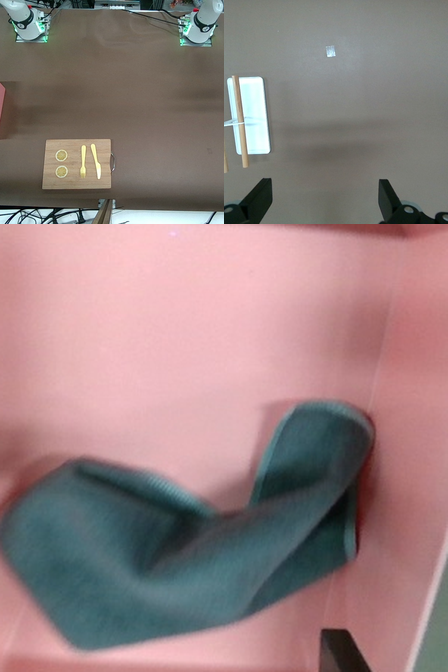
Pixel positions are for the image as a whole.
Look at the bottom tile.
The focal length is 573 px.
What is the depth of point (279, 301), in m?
0.302
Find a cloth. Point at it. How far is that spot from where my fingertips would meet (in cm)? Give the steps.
Where the fingertips would meet: pixel (157, 641), depth ≈ 16.4 cm
Cloth: pixel (192, 550), depth ≈ 31.7 cm
Forward = object depth − fingertip depth = 31.7 − 16.4 = 15.3 cm
Right of the fingertips ≈ 0.9 cm
Down from the fingertips ≈ 0.5 cm
Straight-line distance = √(forward² + right² + down²) = √(15.3² + 0.9² + 0.5²) = 15.3 cm
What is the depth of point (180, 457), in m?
0.338
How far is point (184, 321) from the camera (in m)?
0.305
